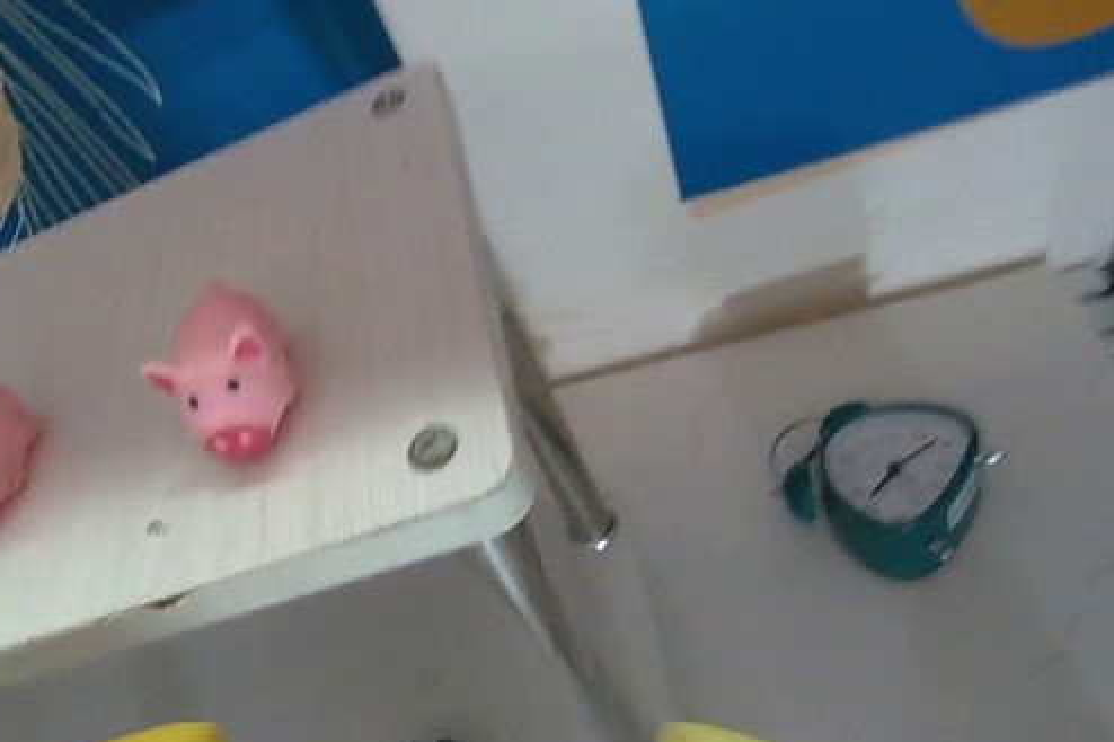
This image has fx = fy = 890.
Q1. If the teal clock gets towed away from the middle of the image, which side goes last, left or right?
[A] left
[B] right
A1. A

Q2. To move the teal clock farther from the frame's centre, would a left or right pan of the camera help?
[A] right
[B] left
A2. B

